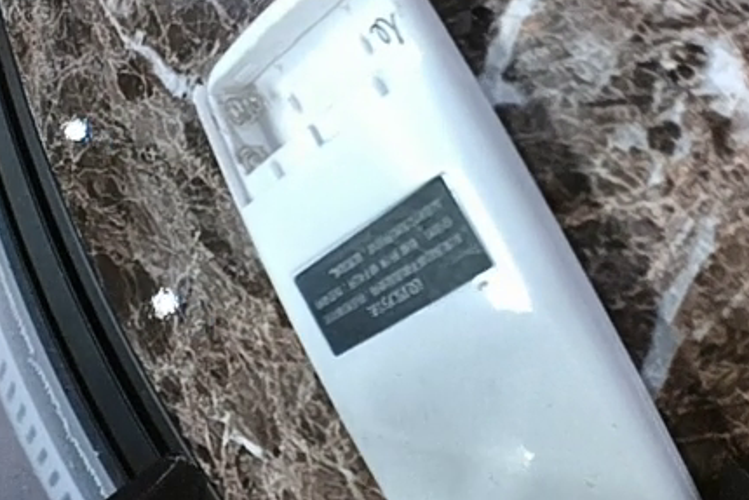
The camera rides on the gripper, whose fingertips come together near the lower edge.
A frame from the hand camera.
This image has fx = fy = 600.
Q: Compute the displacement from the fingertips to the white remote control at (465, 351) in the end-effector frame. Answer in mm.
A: 1 right, 25 up and 11 forward
